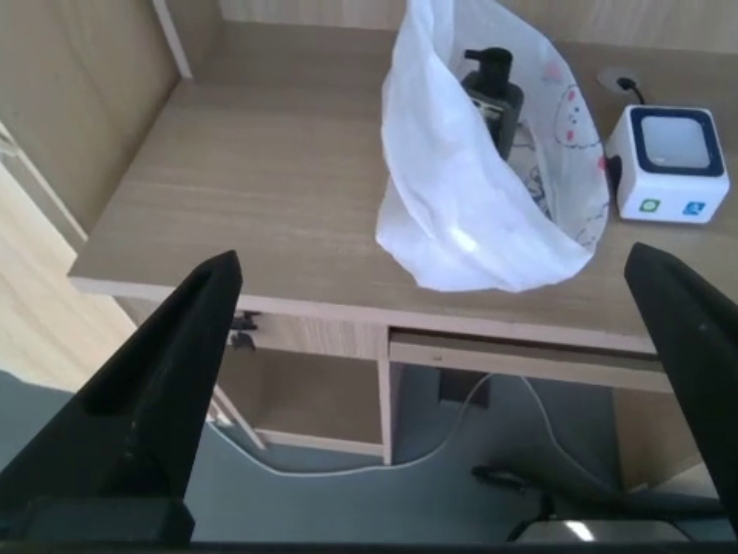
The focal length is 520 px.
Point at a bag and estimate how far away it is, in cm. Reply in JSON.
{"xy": [492, 223], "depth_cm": 41.5}
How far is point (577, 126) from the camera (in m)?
0.509
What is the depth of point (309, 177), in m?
0.542
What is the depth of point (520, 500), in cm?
98.1
